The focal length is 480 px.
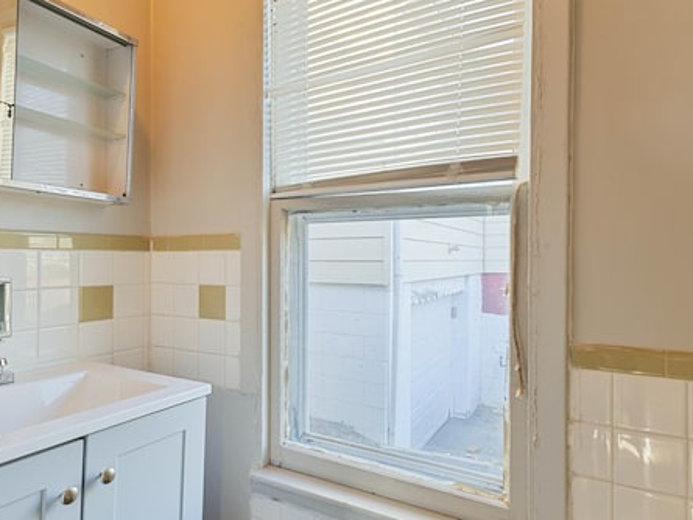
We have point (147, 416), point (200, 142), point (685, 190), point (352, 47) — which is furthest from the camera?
point (200, 142)

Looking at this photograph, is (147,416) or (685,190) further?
(147,416)

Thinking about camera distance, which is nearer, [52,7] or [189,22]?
[52,7]

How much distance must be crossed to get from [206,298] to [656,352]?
115cm

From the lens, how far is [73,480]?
0.89 metres

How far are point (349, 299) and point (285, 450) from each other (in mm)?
469

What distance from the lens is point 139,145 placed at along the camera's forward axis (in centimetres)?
156

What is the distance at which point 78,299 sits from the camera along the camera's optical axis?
1.37 meters

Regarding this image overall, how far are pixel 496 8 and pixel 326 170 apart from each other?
0.54 metres

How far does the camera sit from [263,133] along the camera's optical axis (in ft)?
4.47

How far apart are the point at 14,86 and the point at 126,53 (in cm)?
34

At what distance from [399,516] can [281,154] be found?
3.23 feet

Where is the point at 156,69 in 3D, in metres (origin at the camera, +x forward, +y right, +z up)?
(1.59, -0.64, 0.64)

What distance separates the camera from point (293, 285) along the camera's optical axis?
137 cm

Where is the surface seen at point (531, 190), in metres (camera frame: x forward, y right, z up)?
(0.99, 0.37, 0.14)

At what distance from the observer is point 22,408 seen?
113 cm

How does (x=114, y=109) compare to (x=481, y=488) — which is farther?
(x=114, y=109)

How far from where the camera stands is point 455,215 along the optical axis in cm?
116

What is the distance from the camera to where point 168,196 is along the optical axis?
61.1 inches

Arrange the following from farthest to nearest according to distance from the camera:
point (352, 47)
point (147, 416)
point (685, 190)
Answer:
point (352, 47)
point (147, 416)
point (685, 190)

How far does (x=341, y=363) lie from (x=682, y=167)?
2.86ft

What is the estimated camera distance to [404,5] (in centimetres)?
118

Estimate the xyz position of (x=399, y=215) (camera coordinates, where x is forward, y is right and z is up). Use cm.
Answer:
(123, 13, 11)
